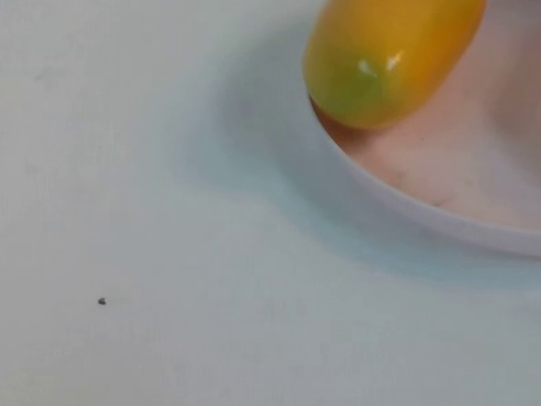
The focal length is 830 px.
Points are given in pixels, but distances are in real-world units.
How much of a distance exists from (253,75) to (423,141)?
3.50 inches

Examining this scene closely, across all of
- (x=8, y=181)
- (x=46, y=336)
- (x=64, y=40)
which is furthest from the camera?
(x=64, y=40)

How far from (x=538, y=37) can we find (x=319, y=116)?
0.12 metres

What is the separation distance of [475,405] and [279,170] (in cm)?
12.1

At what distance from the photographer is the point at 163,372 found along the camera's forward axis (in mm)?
260

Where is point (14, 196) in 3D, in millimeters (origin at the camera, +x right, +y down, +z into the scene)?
(-99, -3, 328)

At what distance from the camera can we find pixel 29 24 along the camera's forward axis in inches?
16.53

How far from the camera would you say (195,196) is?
31.5cm

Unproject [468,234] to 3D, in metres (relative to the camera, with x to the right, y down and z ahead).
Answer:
(0.064, 0.010, 0.270)

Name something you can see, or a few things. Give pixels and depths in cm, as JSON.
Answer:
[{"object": "pink plate", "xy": [527, 152], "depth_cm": 30.6}]

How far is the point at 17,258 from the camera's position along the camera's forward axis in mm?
304

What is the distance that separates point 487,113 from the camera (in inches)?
12.74

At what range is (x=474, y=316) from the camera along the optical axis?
0.26 m

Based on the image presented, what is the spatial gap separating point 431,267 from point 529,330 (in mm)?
38

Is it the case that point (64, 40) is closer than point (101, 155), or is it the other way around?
point (101, 155)

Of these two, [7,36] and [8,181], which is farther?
[7,36]

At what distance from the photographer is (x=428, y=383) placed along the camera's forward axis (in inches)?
9.61

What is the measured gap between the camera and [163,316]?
0.28 m
